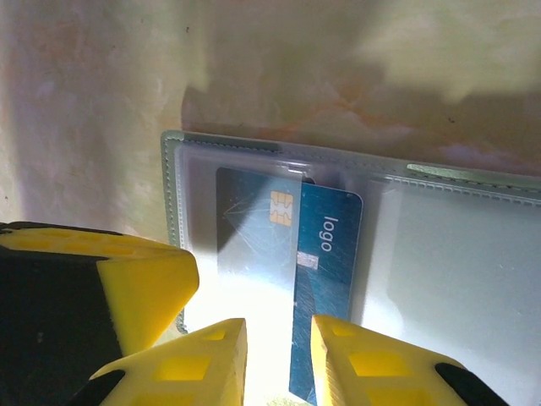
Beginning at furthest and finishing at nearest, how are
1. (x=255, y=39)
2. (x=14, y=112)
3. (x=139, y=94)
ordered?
(x=14, y=112)
(x=139, y=94)
(x=255, y=39)

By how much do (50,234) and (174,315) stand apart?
2.11 inches

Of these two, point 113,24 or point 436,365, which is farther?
point 113,24

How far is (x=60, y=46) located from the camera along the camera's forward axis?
0.181 metres

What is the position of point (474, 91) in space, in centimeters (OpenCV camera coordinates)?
(5.0, -2.8, 8.1)

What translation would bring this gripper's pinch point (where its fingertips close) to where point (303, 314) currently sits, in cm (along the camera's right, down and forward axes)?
(0.9, 0.4, 2.6)

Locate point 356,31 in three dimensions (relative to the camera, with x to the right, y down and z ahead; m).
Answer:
(0.024, -0.049, 0.093)

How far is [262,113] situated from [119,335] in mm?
86

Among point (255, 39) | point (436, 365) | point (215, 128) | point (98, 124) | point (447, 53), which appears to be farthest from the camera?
point (98, 124)

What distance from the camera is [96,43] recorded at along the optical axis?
0.161 meters

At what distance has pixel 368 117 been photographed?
3.84 inches

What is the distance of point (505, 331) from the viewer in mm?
84

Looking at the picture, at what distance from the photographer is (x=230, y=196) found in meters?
0.125

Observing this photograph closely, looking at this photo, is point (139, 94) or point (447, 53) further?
point (139, 94)

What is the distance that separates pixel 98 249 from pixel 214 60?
0.080 meters

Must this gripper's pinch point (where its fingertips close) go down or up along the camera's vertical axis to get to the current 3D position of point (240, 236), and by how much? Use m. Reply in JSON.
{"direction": "up", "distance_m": 0.024}

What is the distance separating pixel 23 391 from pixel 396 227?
0.112 meters

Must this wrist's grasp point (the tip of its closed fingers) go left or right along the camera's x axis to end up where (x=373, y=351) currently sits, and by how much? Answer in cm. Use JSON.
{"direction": "right", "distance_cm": 2.0}

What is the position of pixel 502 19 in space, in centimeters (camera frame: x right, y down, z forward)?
(5.3, -4.2, 7.5)

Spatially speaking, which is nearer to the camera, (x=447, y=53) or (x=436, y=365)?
(x=436, y=365)

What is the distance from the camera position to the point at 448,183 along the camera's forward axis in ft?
0.274

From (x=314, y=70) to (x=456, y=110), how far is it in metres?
0.043

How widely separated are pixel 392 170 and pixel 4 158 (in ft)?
1.025

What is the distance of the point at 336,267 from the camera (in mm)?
107

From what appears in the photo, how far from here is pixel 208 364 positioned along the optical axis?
0.220 ft

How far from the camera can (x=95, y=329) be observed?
0.312ft

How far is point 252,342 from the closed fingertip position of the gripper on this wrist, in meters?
0.053
